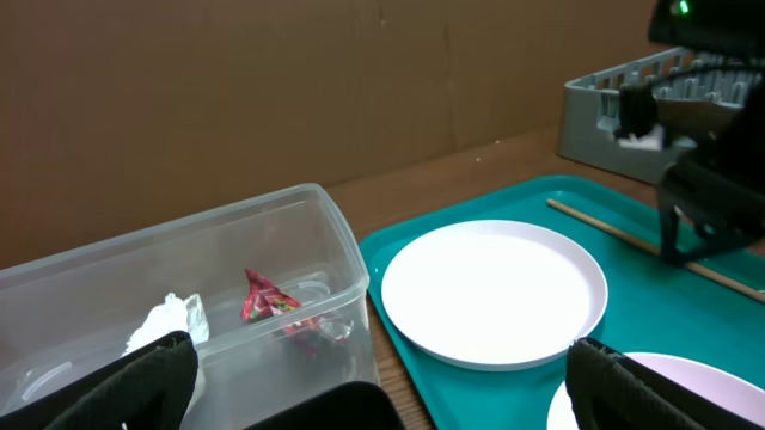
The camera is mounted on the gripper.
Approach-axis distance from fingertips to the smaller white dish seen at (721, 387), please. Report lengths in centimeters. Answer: 6.8cm
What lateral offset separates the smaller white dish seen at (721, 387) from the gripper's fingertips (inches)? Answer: Right: 6.9in
